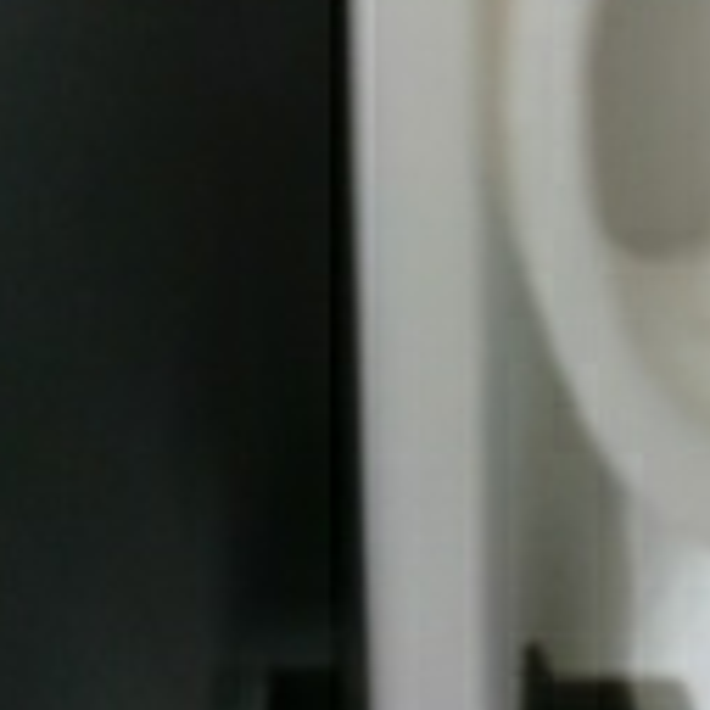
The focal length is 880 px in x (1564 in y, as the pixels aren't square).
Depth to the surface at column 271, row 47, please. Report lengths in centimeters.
approximately 9.1 centimeters
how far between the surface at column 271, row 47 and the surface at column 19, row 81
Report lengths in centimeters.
approximately 2.6 centimeters
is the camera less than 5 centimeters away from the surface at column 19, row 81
no
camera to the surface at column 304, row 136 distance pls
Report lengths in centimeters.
approximately 9.4 centimeters
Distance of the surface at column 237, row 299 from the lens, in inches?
approximately 3.8 inches
